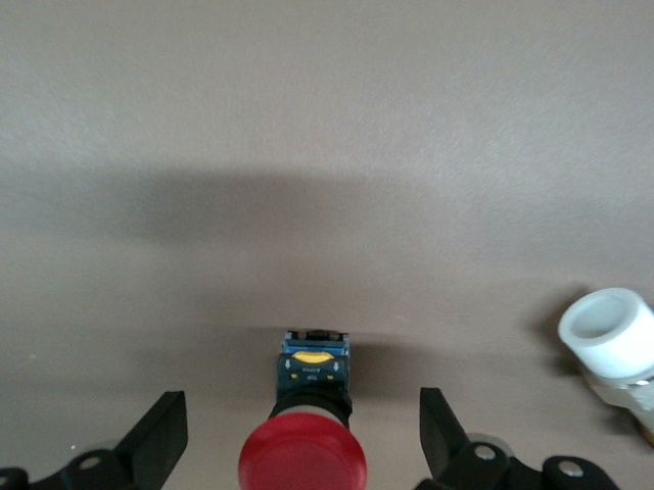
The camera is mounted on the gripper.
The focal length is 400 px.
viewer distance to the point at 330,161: 17.5 centimeters
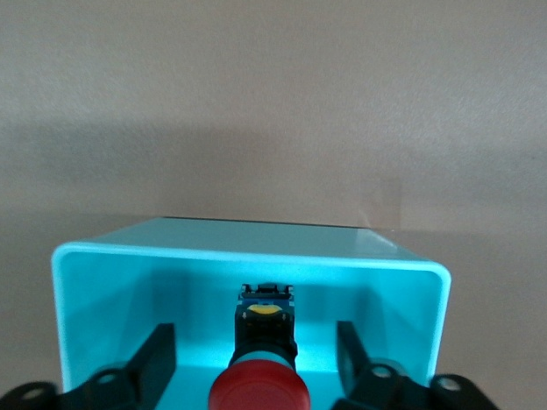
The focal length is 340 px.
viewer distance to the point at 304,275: 19.4 centimeters
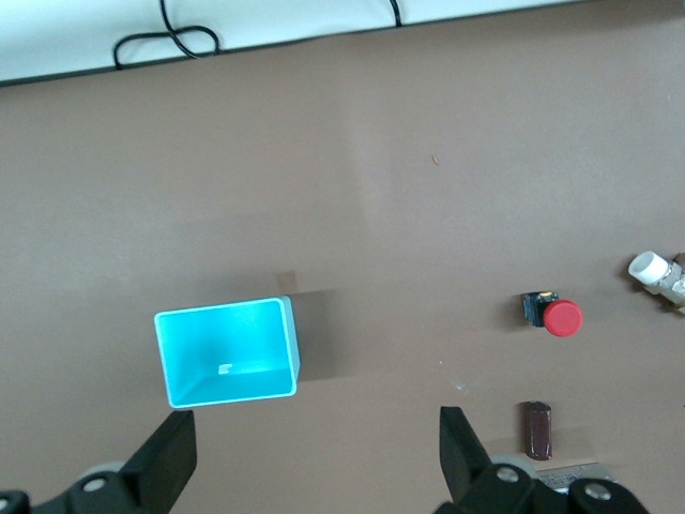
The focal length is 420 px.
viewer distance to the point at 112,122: 50.8 centimeters
